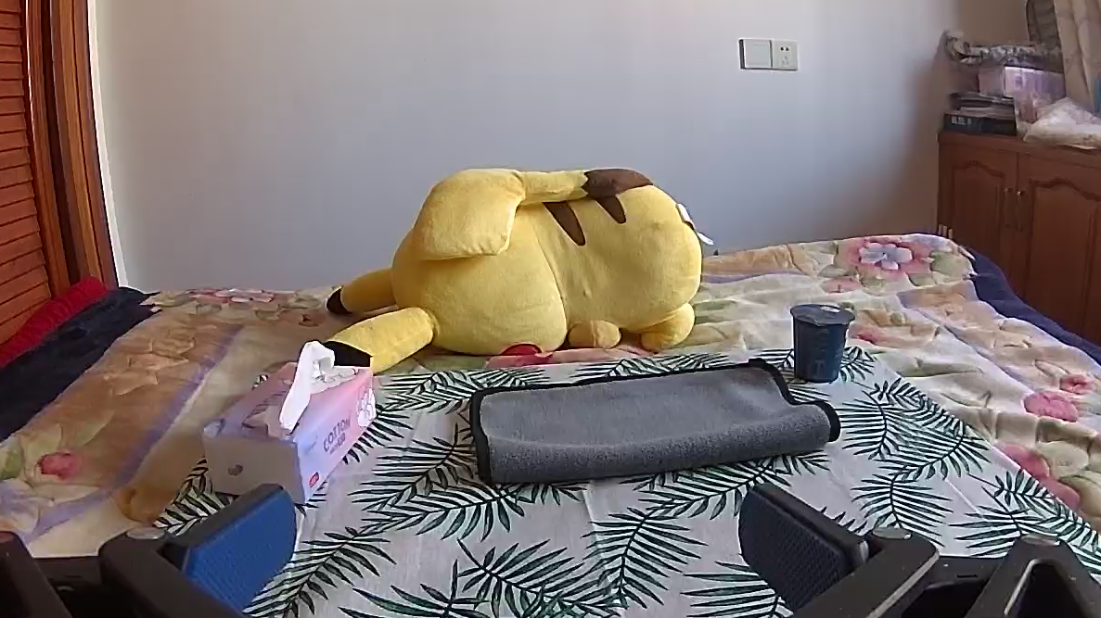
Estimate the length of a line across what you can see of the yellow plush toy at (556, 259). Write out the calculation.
Real size ≈ 45.3 cm
Endpoints: (366, 274), (700, 249)
Apparent size = √((700 − 366)² + (274 − 249)²) = 335 px
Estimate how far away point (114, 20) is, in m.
1.583
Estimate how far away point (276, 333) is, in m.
0.899
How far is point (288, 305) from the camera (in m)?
1.030
